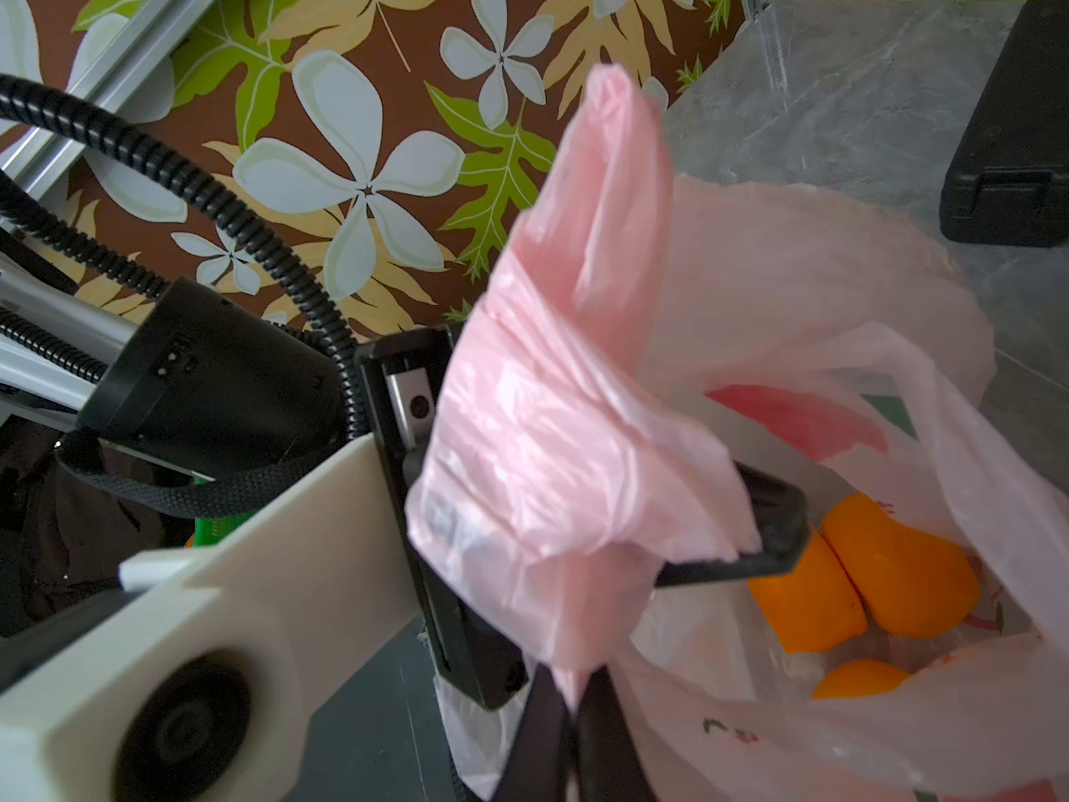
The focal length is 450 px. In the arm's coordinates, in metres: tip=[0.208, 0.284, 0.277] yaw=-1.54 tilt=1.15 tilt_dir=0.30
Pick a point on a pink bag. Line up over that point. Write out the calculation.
Pink bag: pixel (526, 503)
Where the gripper would land: (785, 712)
Offset right in the picture ≈ 0.013 m (as if seen from straight overhead; perspective puts the point's pixel left of the landing spot)
Offset up in the picture ≈ 0.016 m
Picture right, in the arm's axes = (cos(yaw), sin(yaw)) = (cos(-1.54), sin(-1.54)) = (0.031, -1.000)
Picture up, in the arm's axes = (-sin(yaw), cos(yaw)) = (1.000, 0.031)
Move = offset right * picture right + offset up * picture up = 0.013 * (0.031, -1.000) + 0.016 * (1.000, 0.031) = (0.016, -0.013) m
Target = tip + move = (0.208, 0.284) + (0.016, -0.013) = (0.224, 0.271) m
Distance to move = sqrt(0.016^2 + (-0.013)^2) = 0.021 m
Lined up before moving (within 0.02 m)? 0.021 >= 0.02, so no
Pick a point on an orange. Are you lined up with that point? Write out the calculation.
Orange: pixel (809, 604)
Where the gripper would land: (785, 712)
Offset right in the picture ≈ 0.034 m
Offset up in the picture ≈ 0.045 m
Picture right, in the arm's axes = (cos(yaw), sin(yaw)) = (cos(-1.54), sin(-1.54)) = (0.031, -1.000)
Picture up, in the arm's axes = (-sin(yaw), cos(yaw)) = (1.000, 0.031)
Move = offset right * picture right + offset up * picture up = 0.034 * (0.031, -1.000) + 0.045 * (1.000, 0.031) = (0.046, -0.033) m
Target = tip + move = (0.208, 0.284) + (0.046, -0.033) = (0.254, 0.251) m
Distance to move = sqrt(0.046^2 + (-0.033)^2) = 0.057 m
Lined up (within 0.02 m)? 0.057 >= 0.02, so no
